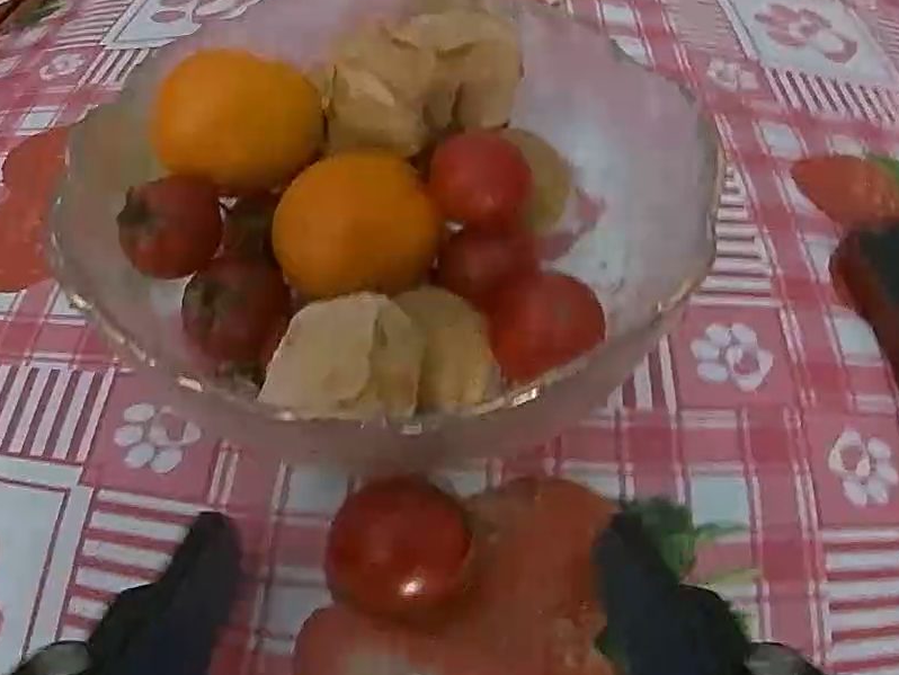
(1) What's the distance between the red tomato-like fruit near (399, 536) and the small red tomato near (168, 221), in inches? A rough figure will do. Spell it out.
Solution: three inches
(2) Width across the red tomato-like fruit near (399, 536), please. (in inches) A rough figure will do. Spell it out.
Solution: one inch
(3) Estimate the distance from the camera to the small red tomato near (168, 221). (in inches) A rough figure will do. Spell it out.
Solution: five inches
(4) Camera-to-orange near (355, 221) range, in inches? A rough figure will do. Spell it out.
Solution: five inches
